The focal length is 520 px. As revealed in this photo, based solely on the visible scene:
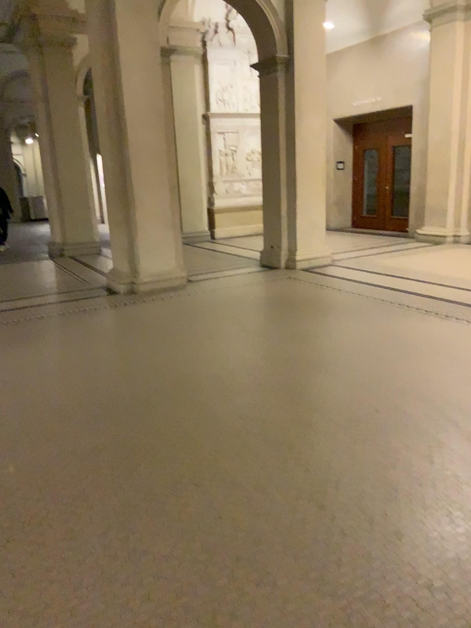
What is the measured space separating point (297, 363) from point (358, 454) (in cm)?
142

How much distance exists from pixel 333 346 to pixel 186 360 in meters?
1.27

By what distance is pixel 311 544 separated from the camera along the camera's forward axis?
2125mm

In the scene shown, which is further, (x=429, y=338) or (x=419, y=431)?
(x=429, y=338)

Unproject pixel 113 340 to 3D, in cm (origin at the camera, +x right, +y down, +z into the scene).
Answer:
(-113, 31, 485)

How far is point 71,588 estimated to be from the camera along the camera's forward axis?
1.94 metres

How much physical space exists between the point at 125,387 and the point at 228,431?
1053mm

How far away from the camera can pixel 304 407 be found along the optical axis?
3354 millimetres

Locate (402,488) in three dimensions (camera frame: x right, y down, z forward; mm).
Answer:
(792, 854, 2463)

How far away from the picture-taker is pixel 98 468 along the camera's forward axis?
2.75 metres

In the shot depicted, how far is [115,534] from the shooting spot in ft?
7.32

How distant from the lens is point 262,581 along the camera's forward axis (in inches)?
76.3

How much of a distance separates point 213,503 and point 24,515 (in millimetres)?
868

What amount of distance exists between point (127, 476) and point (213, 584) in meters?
0.88

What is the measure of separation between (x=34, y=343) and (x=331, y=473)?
3313 millimetres

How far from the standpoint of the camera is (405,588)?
1876mm

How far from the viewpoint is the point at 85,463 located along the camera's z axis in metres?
2.80

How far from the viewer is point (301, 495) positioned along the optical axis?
96.2 inches

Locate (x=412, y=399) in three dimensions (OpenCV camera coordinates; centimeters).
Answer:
(115, 60, 339)
